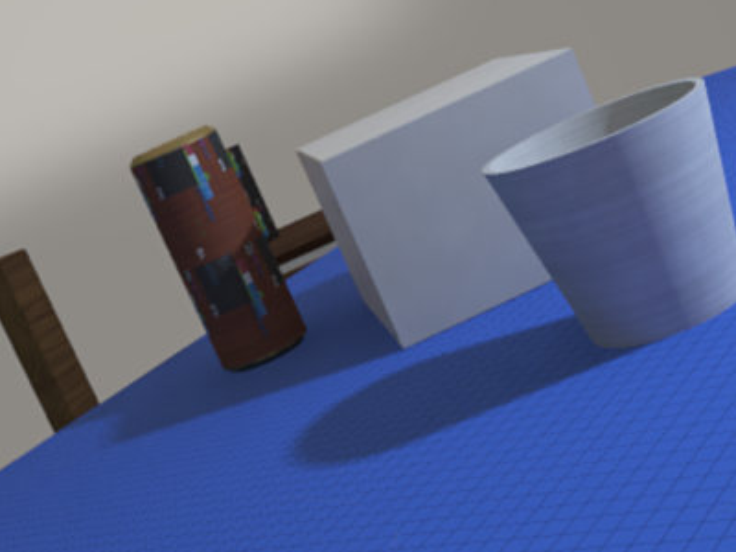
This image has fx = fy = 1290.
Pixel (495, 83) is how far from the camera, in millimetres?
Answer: 610mm.
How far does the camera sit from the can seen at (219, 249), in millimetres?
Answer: 706mm.
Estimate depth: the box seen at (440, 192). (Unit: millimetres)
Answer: 613mm.
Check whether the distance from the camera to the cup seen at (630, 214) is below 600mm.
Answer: Yes.
